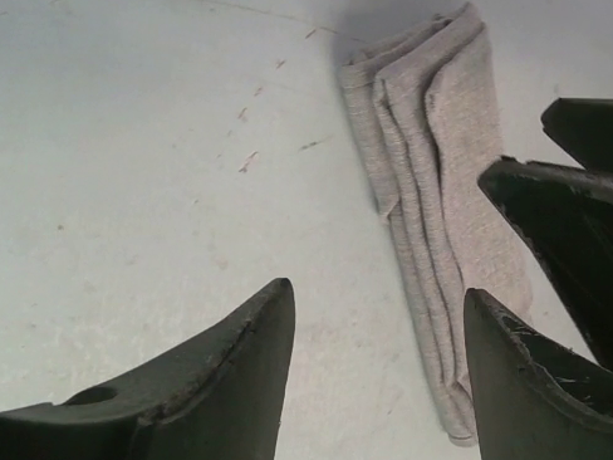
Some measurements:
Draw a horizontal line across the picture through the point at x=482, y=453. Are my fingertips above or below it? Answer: In the picture, the fingertips are above the point at x=482, y=453.
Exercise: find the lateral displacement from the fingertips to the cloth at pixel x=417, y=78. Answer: Just about 1.7 cm to the right.
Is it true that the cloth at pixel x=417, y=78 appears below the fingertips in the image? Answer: No.
